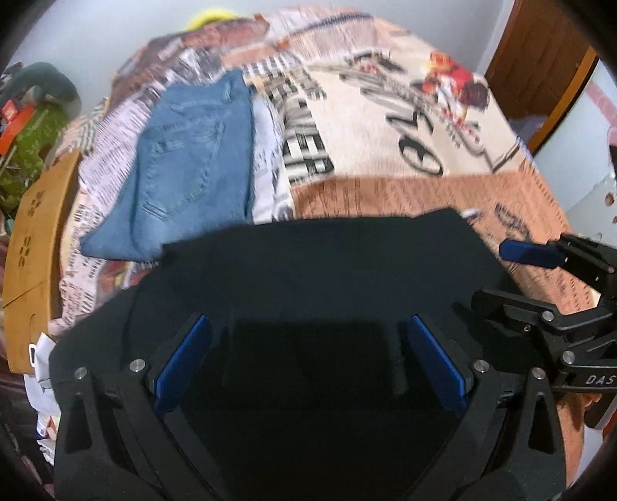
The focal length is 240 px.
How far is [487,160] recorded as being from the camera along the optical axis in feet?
0.80

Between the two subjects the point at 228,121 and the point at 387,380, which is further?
the point at 228,121

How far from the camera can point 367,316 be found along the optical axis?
5.23 inches

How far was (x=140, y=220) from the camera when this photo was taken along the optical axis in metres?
0.23

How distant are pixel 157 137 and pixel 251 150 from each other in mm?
175

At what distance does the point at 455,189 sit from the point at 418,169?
0.05 metres

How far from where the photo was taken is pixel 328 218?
17.5cm

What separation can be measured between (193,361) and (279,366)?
0.06m

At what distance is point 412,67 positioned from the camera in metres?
0.32

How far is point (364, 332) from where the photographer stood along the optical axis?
0.421 ft

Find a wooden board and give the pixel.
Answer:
(35, 231)

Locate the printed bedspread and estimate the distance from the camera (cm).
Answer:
(386, 127), 22.6 cm

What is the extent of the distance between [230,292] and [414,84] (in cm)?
43.4

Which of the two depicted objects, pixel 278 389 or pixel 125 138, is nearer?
pixel 278 389

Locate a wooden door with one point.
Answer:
(540, 58)

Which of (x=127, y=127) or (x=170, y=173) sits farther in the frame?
(x=127, y=127)

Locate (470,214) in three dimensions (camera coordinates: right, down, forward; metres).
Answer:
(0.182, -0.038, 0.223)

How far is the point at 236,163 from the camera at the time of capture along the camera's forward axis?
226mm

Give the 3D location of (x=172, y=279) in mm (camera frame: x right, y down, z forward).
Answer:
(-110, 25, 166)

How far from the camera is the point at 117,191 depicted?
24.9 centimetres

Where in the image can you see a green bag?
[23,154]
